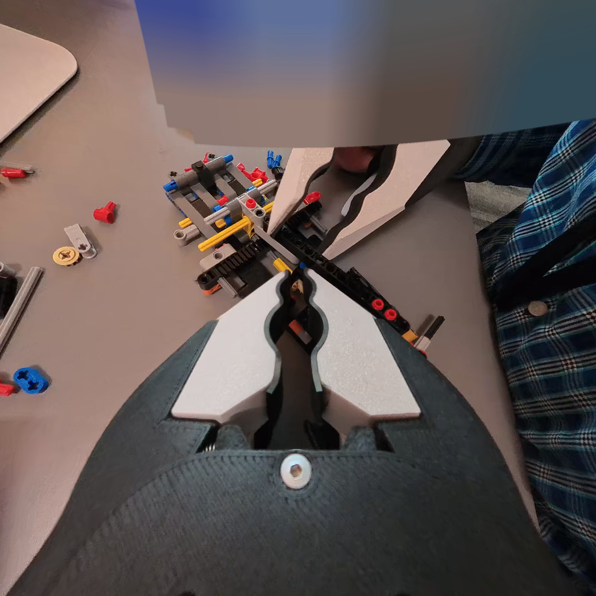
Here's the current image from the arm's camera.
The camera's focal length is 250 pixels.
Is the spot at 218,203 nearer to the point the photo was taken from than the spot at 4,436? No.
How far into the scene is the spot at 97,210, counting from the camera? In centimeters, please. No need to be exact. 16 centimeters.
Tell me if the spot at 323,448 is nearer to the camera than 8 centimeters. No.
